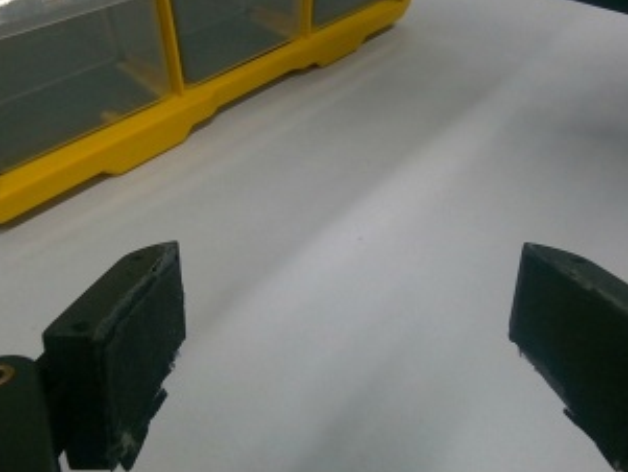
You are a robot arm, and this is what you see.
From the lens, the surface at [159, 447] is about 0.170 m away.
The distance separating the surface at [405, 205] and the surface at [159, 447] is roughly 0.179 m.
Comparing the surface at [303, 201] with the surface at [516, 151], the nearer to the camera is the surface at [303, 201].
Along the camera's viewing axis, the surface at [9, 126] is 0.218 m out.
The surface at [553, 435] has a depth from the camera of 0.183 m.
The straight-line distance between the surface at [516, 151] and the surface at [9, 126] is 0.304 m.
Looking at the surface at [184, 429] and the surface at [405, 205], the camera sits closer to the surface at [184, 429].
